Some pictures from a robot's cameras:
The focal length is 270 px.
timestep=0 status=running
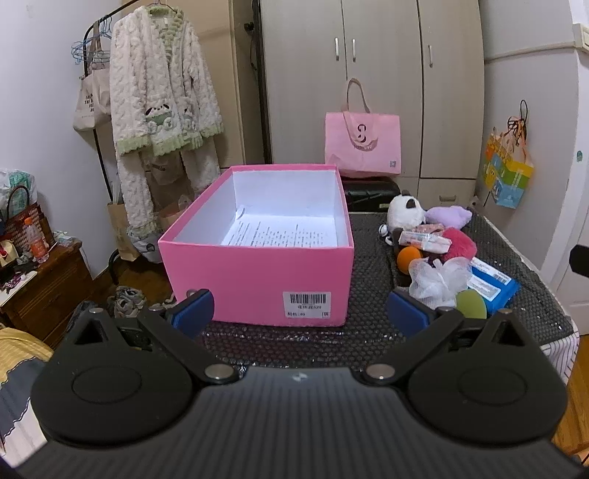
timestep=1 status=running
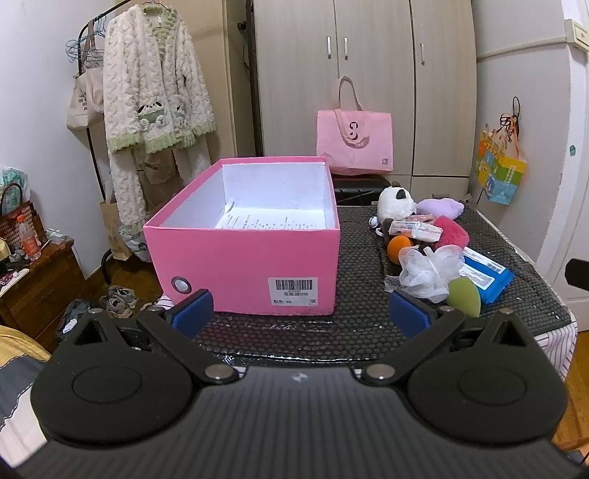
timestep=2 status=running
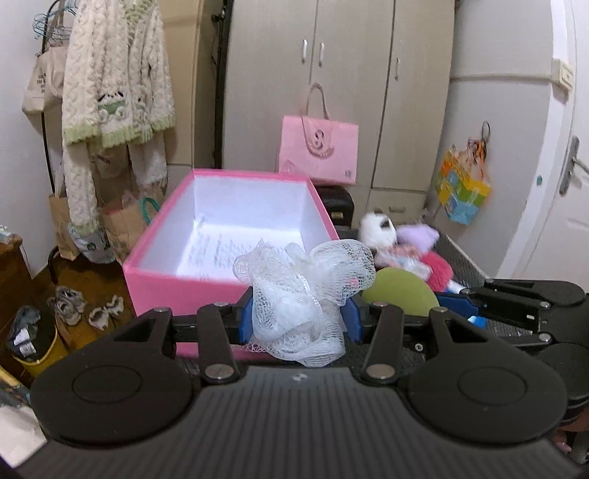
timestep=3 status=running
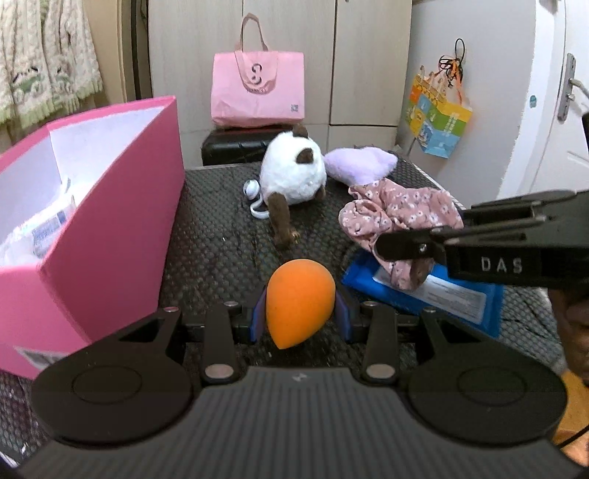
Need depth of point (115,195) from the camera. 12.0cm
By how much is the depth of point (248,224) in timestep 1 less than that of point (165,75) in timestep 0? 36.5cm
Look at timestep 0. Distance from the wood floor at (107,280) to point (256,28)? 160.9cm
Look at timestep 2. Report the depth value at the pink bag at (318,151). 106.8cm
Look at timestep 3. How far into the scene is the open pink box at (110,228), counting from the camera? 11.4cm
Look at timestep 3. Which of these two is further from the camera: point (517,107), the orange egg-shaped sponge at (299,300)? Point (517,107)
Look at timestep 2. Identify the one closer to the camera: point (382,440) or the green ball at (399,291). Point (382,440)
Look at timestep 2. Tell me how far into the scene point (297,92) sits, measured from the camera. 105.5cm
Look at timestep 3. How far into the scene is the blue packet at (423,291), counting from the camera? 18.4cm
